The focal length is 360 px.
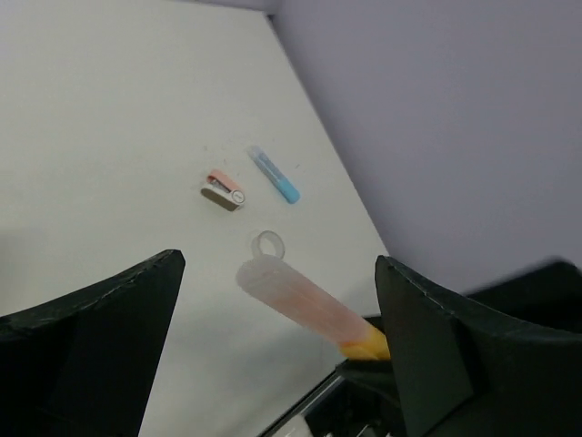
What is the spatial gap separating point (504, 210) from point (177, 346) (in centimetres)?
55.1

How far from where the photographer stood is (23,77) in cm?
44.5

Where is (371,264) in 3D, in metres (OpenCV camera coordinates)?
(0.154, 0.082, 0.685)

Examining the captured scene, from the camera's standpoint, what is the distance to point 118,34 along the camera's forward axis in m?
0.55

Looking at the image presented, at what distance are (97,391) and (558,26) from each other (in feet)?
2.12

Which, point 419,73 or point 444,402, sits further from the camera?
point 419,73

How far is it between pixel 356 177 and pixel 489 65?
32.6 centimetres

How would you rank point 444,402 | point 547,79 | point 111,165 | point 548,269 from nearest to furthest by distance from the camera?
point 444,402 < point 548,269 < point 111,165 < point 547,79

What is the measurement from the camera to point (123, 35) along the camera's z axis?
21.82 inches

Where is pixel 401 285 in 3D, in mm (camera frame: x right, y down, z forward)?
(35, 20, 114)

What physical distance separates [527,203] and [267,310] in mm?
447

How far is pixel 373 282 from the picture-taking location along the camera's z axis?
0.67m

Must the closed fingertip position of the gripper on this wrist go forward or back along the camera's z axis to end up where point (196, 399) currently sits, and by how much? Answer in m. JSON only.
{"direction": "forward", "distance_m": 0.276}

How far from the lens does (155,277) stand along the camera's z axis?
123 mm

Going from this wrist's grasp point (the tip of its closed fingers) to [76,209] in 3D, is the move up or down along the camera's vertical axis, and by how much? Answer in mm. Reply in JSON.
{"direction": "up", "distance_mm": 31}

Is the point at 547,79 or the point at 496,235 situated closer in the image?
the point at 547,79

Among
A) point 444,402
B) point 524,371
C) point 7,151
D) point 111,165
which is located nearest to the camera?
point 524,371

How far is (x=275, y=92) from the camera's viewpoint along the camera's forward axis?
710mm

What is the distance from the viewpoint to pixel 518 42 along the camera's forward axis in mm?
517

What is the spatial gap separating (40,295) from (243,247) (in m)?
0.26

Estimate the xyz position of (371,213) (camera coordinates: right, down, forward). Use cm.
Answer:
(17.8, -1.8, 79.2)

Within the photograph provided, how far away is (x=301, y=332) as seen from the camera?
21.32 inches

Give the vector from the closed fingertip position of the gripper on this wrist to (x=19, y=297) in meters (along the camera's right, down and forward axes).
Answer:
(-0.275, 0.061, 0.215)

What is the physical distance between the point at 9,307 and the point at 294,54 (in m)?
0.72

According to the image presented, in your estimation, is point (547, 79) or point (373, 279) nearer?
point (547, 79)

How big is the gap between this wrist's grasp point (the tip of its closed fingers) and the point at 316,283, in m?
0.45

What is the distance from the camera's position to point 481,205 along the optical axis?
621mm
